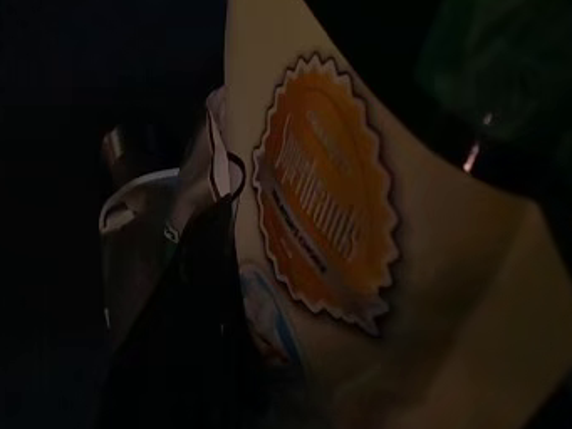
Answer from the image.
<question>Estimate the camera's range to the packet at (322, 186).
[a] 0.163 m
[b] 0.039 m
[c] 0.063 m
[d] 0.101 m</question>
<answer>c</answer>
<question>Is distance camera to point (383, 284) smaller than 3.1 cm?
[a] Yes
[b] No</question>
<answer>b</answer>
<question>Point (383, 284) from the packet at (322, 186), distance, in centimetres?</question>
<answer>1.0 cm</answer>
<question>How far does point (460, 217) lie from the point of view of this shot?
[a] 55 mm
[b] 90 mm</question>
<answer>a</answer>
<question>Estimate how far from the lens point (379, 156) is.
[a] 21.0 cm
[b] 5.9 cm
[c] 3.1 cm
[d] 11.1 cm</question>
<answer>b</answer>
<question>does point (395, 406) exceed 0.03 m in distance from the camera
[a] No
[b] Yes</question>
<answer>b</answer>
